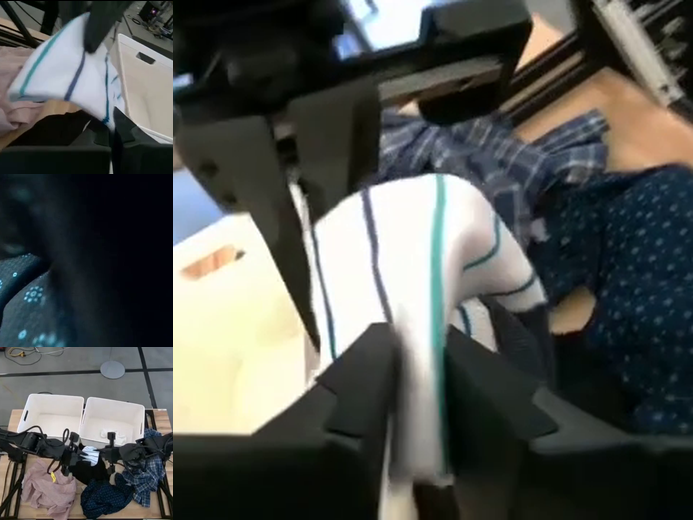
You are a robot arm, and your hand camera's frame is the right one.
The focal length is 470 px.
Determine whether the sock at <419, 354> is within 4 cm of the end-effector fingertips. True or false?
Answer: True
